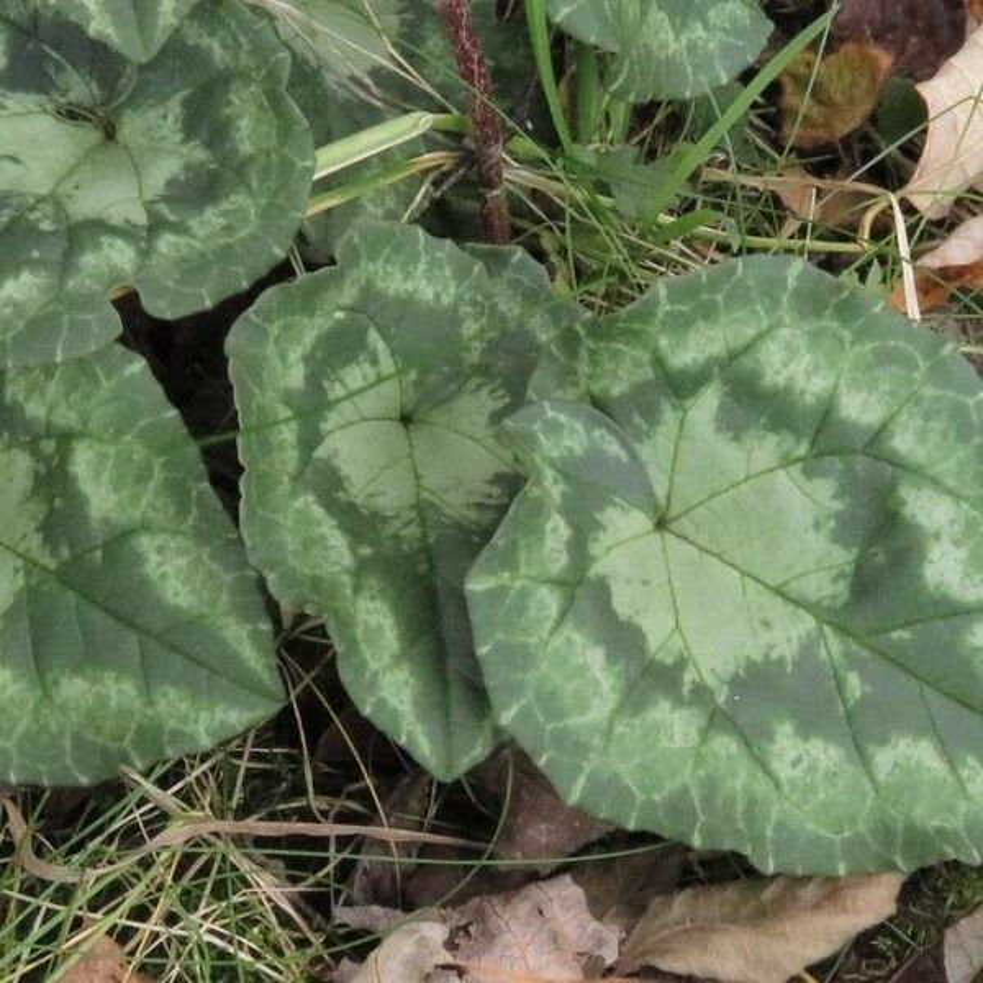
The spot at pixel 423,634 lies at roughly 305 millimeters from the camera.
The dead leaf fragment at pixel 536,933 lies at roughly 315 millimeters from the camera.
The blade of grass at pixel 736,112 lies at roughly 325 millimeters from the camera.
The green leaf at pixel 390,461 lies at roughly 310 millimeters from the camera.
